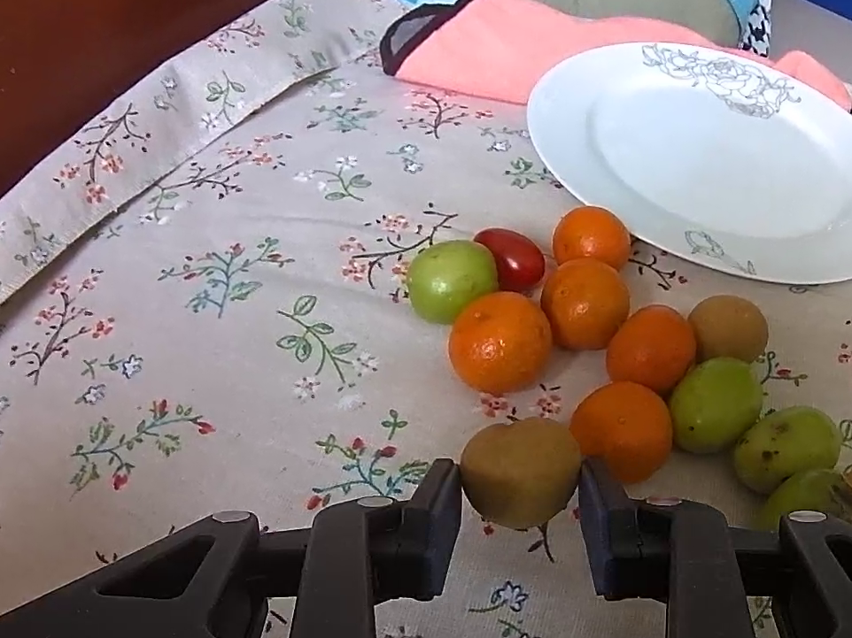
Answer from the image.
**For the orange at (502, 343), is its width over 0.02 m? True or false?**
true

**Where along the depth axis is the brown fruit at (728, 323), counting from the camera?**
about 22.3 cm

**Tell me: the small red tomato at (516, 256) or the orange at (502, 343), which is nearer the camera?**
the orange

